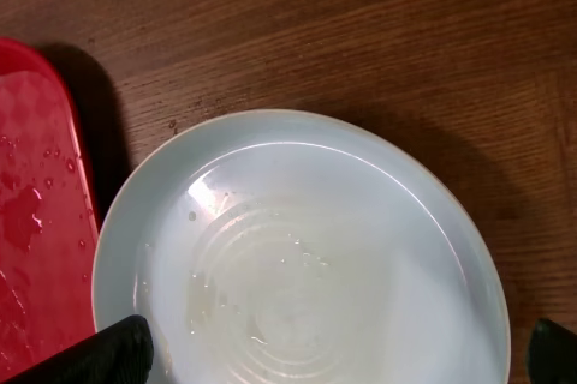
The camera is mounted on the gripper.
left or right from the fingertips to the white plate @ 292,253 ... left
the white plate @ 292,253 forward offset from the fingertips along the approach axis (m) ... 0.08
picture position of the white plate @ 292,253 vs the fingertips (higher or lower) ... higher
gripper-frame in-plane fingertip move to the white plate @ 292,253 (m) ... left 0.02, then down 0.03
